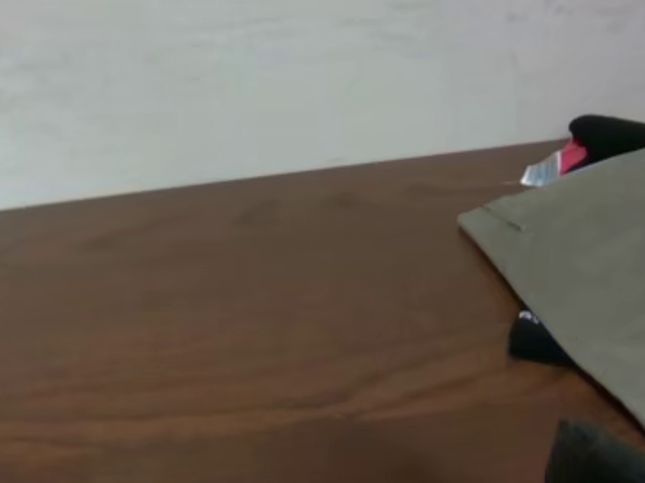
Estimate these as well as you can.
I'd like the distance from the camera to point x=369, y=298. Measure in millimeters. 422 mm
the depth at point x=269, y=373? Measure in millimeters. 359 mm
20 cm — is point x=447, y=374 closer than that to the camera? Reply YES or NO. NO
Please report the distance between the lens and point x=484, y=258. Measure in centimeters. 46 cm
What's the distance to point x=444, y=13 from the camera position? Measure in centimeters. 56 cm
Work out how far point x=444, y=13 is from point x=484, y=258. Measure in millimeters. 245 mm
